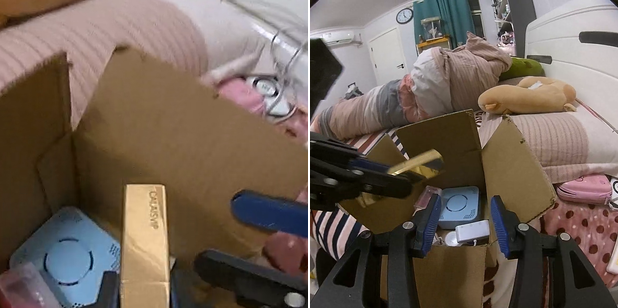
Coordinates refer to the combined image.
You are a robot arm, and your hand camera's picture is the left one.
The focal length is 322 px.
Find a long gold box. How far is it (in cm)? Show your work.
Position in the image: (145, 276)
Edges: (119, 296), (170, 296)
Apparent span = 170 - 119 = 51 px
Actual span ≈ 1.7 cm
Distance = focal length × actual span / apparent span = 322 × 1.7 / 51 = 10.7 cm
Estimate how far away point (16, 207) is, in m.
0.211
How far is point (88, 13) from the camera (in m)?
0.334
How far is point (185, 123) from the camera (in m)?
0.181
